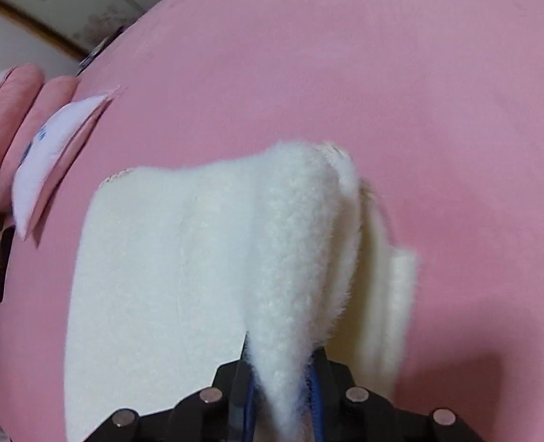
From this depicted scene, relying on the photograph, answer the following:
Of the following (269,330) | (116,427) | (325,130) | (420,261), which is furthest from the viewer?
(325,130)

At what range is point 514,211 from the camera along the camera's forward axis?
0.141 m

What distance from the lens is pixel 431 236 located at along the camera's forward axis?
166mm

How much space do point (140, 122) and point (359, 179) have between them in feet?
1.346

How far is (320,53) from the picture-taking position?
28.4 cm

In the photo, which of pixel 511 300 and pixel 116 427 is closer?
pixel 116 427

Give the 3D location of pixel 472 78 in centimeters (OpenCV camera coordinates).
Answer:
(17.1, -13.4, 18.7)

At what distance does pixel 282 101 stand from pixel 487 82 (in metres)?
0.200

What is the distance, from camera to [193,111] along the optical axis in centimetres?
36.3

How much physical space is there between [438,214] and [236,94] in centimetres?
26.5

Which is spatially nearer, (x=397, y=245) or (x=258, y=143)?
(x=397, y=245)

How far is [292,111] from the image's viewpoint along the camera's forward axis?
10.57 inches

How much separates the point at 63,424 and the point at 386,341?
21.85 inches

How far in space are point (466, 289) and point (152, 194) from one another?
27.3 centimetres

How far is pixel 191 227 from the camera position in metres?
0.219

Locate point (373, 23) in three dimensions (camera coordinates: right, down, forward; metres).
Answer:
(0.112, -0.236, 0.266)

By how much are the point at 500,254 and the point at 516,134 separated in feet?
0.329

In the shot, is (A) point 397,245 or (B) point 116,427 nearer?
(B) point 116,427

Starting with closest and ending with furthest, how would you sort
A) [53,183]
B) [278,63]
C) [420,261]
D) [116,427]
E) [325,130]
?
[116,427] → [420,261] → [325,130] → [278,63] → [53,183]

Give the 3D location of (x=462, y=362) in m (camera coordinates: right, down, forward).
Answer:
(0.113, 0.079, 0.128)

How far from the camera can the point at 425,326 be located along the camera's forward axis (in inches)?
5.83

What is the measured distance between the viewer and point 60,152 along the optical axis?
56.4cm

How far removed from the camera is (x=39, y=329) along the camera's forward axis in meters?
0.449
